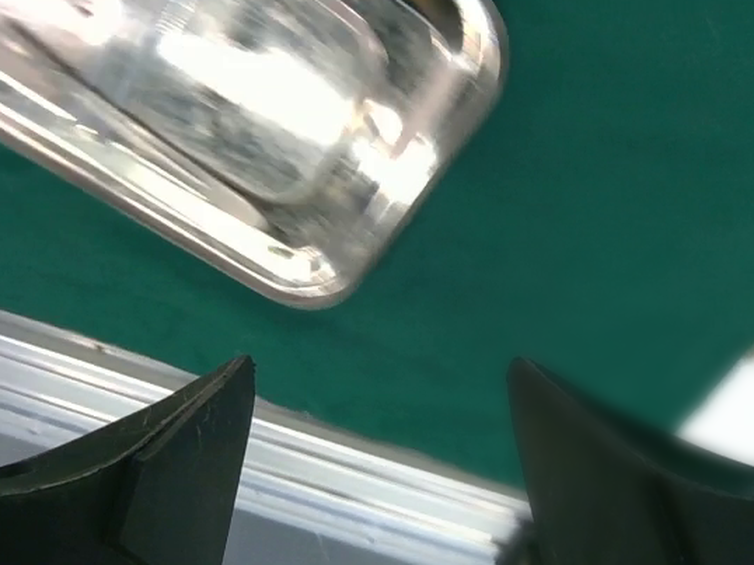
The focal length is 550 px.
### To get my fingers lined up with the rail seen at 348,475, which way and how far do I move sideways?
Left 2.2 centimeters.

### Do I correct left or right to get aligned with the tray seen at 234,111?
Left.

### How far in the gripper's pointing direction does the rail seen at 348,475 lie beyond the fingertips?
5.8 centimeters.

